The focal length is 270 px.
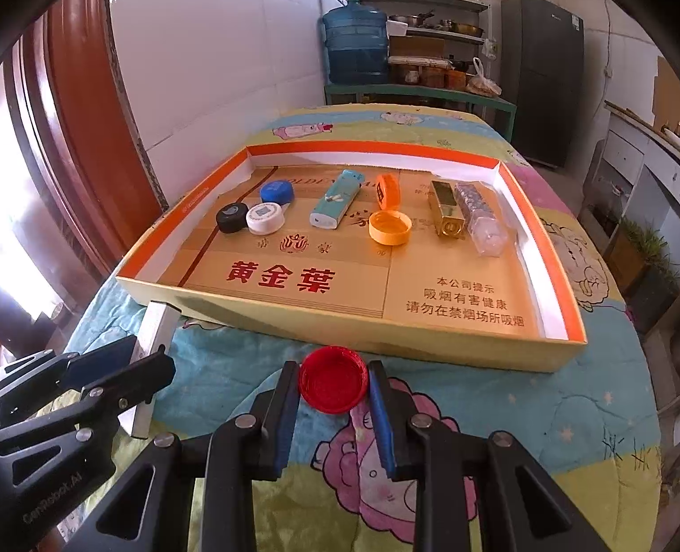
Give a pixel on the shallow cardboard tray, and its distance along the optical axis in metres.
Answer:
(426,343), 0.119 metres

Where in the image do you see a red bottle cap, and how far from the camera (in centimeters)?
(332, 379), 11.5 centimeters

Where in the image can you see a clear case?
(479, 219)

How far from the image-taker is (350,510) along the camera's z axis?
8.4 cm

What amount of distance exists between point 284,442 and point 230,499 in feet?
0.108

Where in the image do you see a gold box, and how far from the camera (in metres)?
(447,208), 0.192 metres

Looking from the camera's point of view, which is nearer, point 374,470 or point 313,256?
point 374,470

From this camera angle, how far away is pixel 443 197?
0.666 ft

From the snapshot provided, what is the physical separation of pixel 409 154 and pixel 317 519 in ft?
1.031

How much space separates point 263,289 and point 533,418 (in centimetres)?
18.0

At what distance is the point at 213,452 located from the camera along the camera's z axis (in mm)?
58

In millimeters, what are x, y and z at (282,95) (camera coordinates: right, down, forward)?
(-150, -488, 606)

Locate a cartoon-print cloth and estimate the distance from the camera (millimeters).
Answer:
(530,408), 105 millimeters

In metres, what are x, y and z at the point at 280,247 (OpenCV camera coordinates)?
(-0.044, -0.021, 0.198)

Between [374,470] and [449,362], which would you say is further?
[449,362]

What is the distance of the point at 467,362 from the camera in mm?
124

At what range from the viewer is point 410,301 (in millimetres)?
159

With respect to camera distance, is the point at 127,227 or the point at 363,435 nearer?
the point at 363,435

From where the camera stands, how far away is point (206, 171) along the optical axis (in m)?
0.379

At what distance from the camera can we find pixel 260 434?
2.81 inches

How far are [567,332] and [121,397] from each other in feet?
0.737

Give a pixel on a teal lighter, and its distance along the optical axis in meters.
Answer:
(337, 199), 0.215 meters

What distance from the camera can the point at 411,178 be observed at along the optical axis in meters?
0.268
